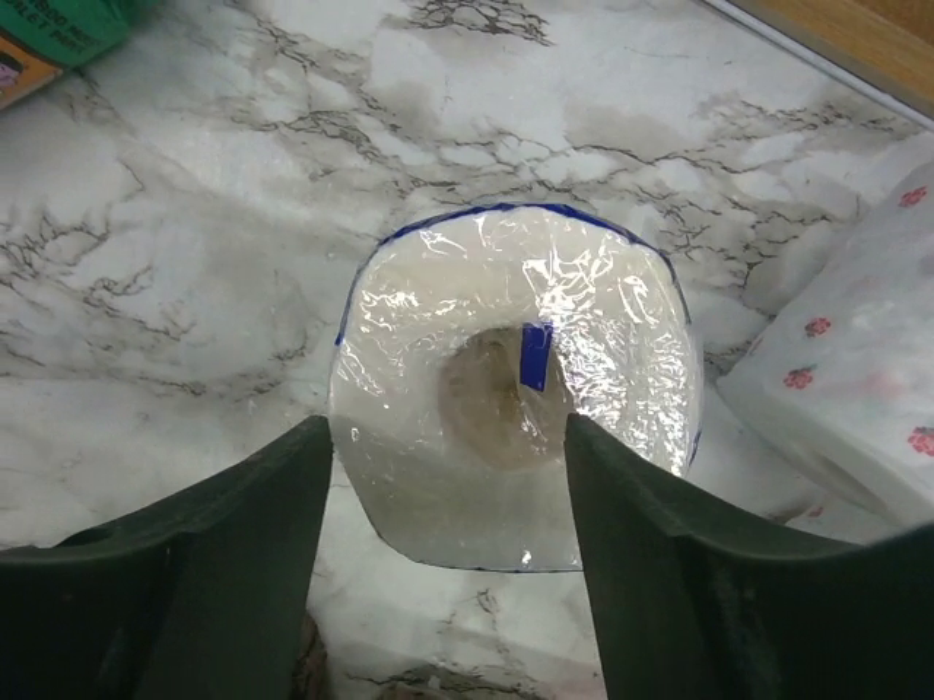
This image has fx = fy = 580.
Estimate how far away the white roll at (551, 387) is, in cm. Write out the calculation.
Physical span ~ 10.0 cm
Endpoints: (330, 387), (701, 387)
Apparent span = 701 - 330 = 371 px
Distance = focal length * physical span / apparent span = 580 * 10.0 / 371 = 15.6 cm
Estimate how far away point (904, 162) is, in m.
0.260
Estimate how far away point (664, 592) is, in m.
0.073
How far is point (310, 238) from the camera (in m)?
0.260
